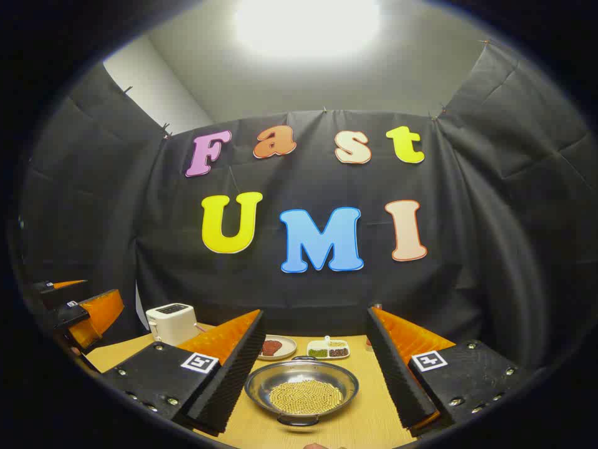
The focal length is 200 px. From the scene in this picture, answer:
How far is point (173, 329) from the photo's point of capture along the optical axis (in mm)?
534

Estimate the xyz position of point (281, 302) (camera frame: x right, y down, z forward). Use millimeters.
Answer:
(-82, 387, 812)

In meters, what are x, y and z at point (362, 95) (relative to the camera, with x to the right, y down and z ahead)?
(0.821, -2.011, 2.079)

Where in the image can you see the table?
(377, 418)

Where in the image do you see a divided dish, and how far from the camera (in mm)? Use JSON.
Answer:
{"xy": [329, 349], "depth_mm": 610}

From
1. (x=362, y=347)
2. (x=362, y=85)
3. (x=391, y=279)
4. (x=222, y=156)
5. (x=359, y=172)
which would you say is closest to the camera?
(x=362, y=347)

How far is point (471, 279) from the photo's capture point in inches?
24.33

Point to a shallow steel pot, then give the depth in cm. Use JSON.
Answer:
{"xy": [344, 378], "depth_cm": 38.4}

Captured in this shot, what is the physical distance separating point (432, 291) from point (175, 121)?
3.28m

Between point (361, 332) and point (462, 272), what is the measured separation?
563 mm

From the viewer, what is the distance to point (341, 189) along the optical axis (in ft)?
2.98

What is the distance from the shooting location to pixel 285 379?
0.42 metres

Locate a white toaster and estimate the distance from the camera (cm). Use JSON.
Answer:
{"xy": [172, 323], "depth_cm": 54.0}

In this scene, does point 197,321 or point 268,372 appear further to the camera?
point 197,321

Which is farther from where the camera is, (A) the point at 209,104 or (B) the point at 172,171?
(A) the point at 209,104

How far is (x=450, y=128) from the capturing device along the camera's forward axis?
79.2 cm

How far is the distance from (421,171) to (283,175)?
72.1 centimetres

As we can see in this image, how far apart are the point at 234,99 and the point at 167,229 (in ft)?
7.99

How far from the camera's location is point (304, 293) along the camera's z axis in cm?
81.0

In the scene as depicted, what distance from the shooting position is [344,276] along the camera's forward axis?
80.4 centimetres

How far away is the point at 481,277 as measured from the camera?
1.881 ft
